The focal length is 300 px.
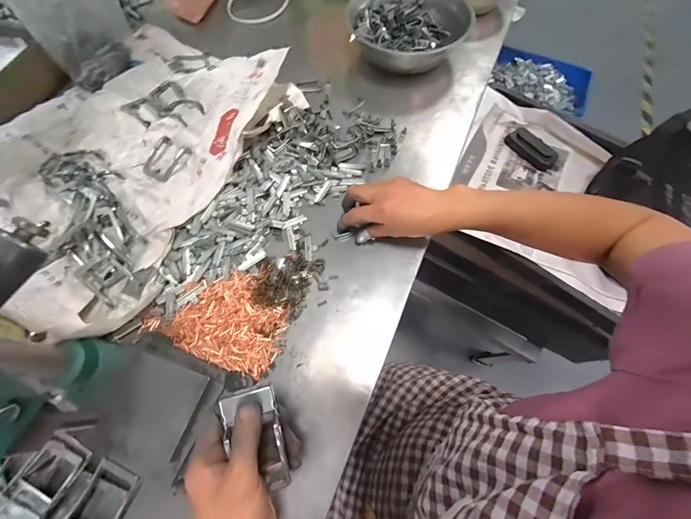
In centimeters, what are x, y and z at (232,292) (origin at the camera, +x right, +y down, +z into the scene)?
(-13.2, 3.9, 35.1)

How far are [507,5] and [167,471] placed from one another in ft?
2.694

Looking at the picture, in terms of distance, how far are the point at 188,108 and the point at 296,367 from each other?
398 millimetres

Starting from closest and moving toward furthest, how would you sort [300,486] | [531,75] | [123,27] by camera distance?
[300,486] → [123,27] → [531,75]

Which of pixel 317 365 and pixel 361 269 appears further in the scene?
pixel 361 269

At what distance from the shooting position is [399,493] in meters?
0.353

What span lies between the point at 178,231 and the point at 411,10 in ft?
1.739

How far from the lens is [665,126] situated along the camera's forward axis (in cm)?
46.1

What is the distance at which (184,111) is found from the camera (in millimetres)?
439

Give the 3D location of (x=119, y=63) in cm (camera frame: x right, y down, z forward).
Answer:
(-36.9, -32.0, 49.2)

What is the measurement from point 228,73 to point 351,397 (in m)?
0.474

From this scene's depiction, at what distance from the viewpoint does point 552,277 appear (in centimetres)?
49.0

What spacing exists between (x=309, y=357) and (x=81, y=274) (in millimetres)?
272

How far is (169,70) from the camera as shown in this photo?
49.7 cm

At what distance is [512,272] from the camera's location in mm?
530

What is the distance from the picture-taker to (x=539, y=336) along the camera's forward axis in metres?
0.667

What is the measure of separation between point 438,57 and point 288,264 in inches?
16.23

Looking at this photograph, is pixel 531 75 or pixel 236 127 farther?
pixel 531 75

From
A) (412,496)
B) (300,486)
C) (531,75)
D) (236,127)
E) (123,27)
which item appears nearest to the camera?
(300,486)

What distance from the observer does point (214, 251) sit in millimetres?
374

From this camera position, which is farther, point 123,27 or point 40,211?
point 123,27

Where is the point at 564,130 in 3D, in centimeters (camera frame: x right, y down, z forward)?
(44.4, -26.0, 61.0)

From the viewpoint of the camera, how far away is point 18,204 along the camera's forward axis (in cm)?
35.8
